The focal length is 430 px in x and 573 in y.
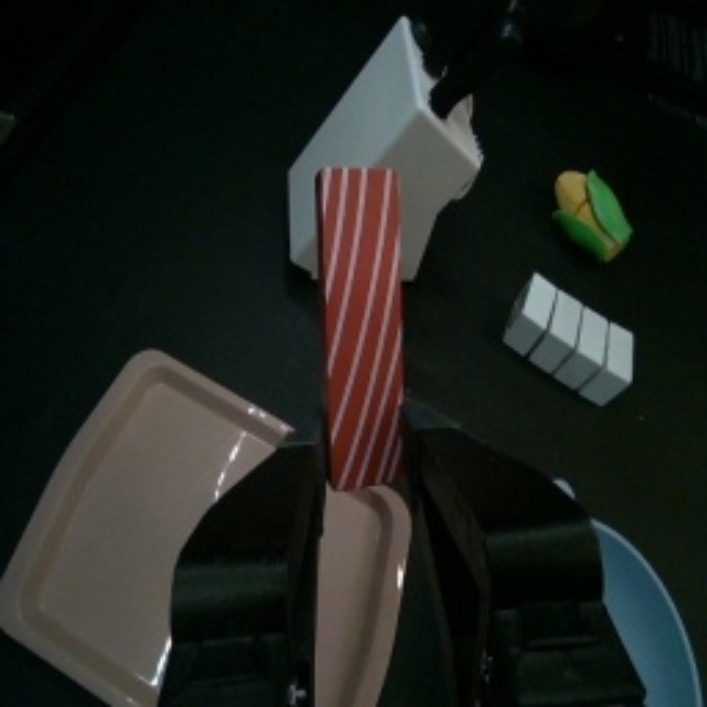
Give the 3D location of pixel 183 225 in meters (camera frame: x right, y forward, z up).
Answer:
(-0.144, 0.363, 0.083)

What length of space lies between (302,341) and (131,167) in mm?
196

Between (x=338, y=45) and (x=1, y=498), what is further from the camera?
(x=338, y=45)

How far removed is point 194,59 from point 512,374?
0.390 metres

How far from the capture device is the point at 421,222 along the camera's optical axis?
327 mm

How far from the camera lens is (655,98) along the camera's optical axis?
551 mm

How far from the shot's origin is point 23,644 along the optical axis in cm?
22.7

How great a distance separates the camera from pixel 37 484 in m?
0.268

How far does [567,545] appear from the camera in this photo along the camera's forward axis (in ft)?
0.239

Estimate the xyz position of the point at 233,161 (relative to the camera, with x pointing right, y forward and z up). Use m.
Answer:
(-0.112, 0.399, 0.135)

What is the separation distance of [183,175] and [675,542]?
1.532 ft

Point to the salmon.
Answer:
[363, 321]

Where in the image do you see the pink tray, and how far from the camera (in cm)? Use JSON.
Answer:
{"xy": [139, 498], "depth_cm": 27.3}

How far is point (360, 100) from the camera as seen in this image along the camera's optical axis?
1.026ft

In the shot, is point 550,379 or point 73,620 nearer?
point 73,620

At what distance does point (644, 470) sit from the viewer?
354mm

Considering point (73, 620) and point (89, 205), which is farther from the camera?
point (89, 205)

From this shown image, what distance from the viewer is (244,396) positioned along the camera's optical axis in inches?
12.38

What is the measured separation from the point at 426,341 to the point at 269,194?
6.77 inches
